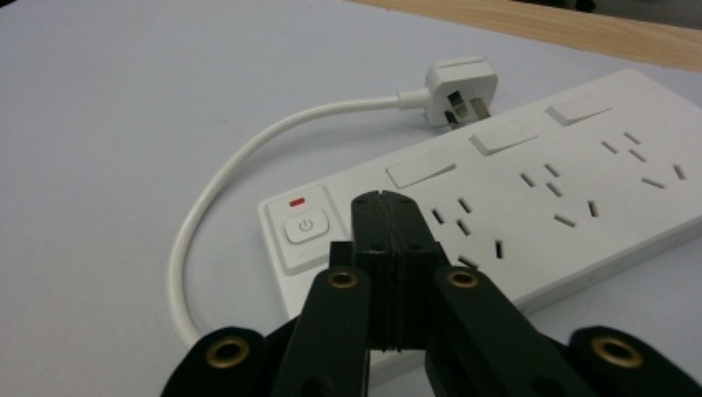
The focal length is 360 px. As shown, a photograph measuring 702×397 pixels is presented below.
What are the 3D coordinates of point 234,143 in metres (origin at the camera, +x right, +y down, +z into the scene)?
(-0.073, -0.036, 0.228)

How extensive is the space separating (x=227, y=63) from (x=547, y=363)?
0.977 feet

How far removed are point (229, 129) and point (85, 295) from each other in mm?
122

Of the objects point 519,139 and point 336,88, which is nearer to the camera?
point 519,139

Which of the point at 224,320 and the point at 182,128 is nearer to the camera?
the point at 224,320

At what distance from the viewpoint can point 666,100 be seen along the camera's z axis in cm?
17.7

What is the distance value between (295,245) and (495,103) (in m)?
0.161

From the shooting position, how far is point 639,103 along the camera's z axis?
177 mm

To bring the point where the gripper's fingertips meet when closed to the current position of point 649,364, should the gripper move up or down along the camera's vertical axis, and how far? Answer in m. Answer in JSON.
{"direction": "down", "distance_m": 0.016}

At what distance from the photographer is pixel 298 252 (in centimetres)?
14.4

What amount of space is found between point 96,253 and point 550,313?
218 millimetres

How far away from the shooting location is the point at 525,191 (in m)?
0.153

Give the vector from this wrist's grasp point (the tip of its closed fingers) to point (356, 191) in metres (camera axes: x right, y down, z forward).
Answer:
(-0.006, -0.012, 0.050)

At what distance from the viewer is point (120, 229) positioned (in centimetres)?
19.4

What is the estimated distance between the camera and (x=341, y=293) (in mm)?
69

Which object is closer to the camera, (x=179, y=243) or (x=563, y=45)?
(x=179, y=243)

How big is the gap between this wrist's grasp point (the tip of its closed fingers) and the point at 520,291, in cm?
6.0

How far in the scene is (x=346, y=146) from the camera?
216mm

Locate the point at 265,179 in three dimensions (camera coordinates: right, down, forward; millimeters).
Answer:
(-48, -11, 206)

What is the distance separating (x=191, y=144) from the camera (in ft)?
0.757

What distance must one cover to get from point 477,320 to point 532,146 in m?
0.132

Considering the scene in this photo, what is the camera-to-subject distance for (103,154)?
23.3cm

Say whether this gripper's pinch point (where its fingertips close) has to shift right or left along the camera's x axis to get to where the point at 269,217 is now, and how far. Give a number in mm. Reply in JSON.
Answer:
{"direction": "left", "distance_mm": 44}

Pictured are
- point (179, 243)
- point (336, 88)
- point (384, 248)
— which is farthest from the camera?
point (336, 88)

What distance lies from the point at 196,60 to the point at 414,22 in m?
0.184

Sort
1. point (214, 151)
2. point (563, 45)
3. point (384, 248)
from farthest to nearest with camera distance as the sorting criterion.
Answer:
point (563, 45) → point (214, 151) → point (384, 248)

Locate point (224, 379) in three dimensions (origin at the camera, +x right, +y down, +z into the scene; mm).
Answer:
(-18, 27, 53)
